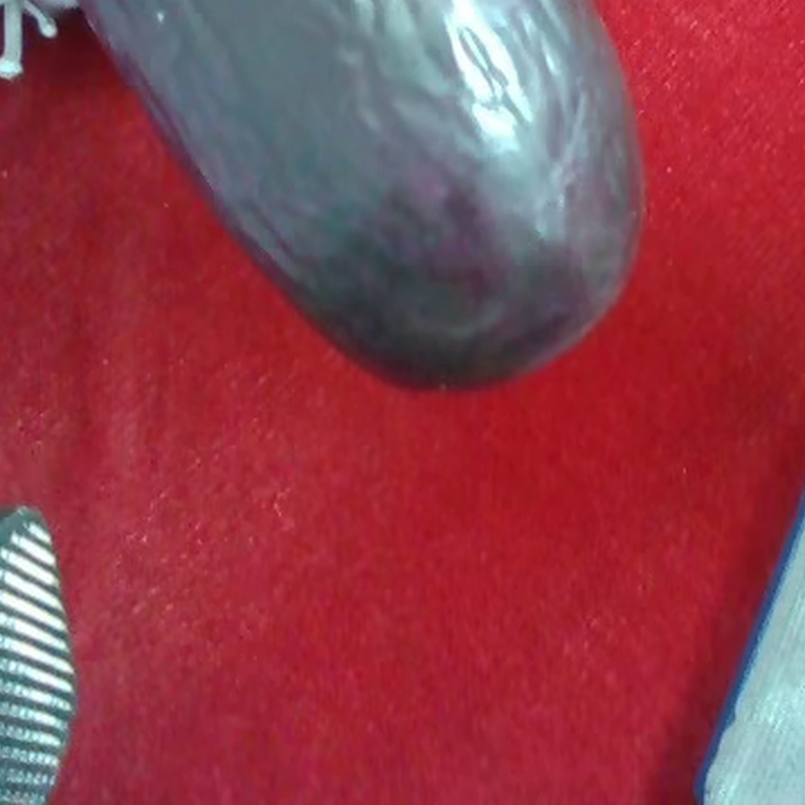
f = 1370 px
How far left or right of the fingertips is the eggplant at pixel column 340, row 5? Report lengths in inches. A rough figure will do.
Laterally, the eggplant at pixel column 340, row 5 lies away from the gripper tips by 1 in to the left.

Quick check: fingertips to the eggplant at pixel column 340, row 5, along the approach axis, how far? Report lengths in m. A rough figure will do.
The along-axis distance from the fingertips to the eggplant at pixel column 340, row 5 works out to 0.02 m.

